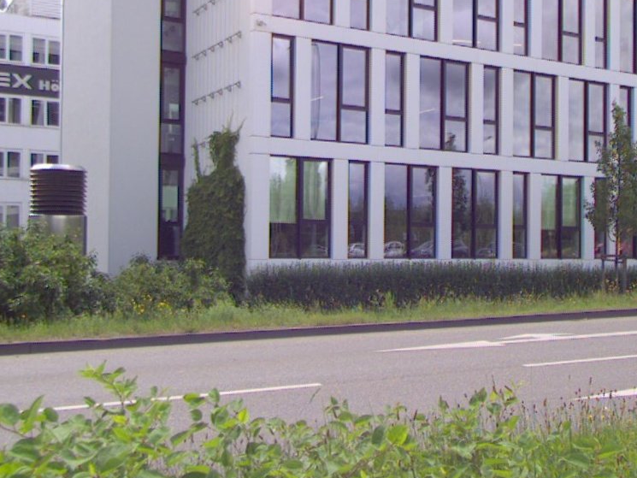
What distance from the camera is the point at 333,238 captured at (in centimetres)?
2622

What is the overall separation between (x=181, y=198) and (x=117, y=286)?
1156 centimetres

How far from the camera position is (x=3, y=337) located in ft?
34.4

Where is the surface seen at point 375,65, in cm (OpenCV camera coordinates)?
(184, -535, 2688)

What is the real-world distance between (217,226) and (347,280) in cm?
439

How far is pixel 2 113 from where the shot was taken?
5536 centimetres

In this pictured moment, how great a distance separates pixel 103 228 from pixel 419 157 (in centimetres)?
1095

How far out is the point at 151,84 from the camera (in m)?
29.5

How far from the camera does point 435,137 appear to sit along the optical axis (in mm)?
28107

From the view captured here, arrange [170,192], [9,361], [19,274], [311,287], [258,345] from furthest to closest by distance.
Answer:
1. [170,192]
2. [311,287]
3. [19,274]
4. [258,345]
5. [9,361]

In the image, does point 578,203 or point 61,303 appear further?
point 578,203

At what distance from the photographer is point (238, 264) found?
25320 mm

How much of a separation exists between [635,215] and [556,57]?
297 inches

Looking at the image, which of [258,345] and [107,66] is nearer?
[258,345]

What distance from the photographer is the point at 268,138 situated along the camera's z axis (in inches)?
989

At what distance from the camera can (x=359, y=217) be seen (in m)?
26.7

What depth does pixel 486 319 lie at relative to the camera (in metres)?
13.8

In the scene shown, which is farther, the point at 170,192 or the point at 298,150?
the point at 170,192

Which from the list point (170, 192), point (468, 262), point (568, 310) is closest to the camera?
point (568, 310)

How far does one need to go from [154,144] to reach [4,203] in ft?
99.1

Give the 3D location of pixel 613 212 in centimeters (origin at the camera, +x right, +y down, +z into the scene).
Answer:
(914, -80, 2574)

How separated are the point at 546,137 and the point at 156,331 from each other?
75.0 ft

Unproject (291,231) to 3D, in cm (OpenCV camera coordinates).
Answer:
(-81, -23, 2580)
